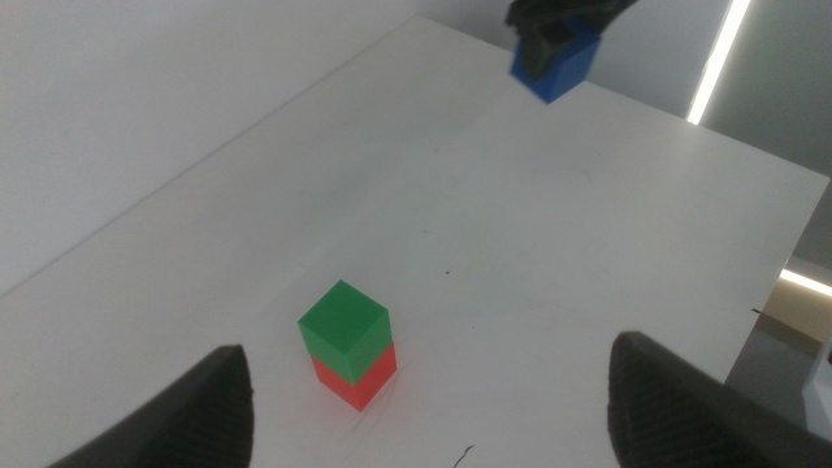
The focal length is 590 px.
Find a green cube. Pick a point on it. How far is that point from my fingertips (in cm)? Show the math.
Where the fingertips would meet: at (435, 387), depth ≈ 11.9 cm
Green cube: at (345, 324), depth ≈ 43.5 cm
Ahead = object depth - fingertip depth = 43.5 - 11.9 = 31.6 cm
Right of the fingertips ≈ -5.6 cm
Down from the fingertips ≈ 3.5 cm
Total distance = √(ahead² + right² + down²) = √(31.6² + (-5.6)² + 3.5²) = 32.3 cm
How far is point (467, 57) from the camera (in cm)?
87.6
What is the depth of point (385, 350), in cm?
48.0
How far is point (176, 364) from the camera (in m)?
0.58
